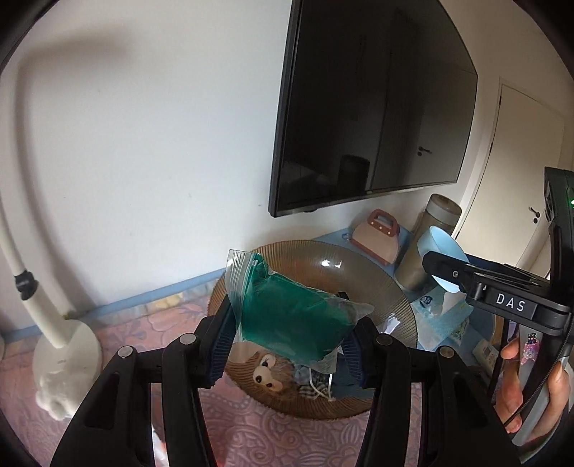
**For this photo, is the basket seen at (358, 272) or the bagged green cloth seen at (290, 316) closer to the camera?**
the bagged green cloth

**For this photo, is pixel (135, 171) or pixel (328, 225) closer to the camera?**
pixel (135, 171)

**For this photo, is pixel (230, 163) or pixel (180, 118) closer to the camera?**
pixel (180, 118)

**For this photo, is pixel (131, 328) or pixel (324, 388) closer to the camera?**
pixel (324, 388)

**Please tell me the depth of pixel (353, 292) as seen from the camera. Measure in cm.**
33.5 centimetres

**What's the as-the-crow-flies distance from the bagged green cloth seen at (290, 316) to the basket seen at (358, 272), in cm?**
27.1 centimetres

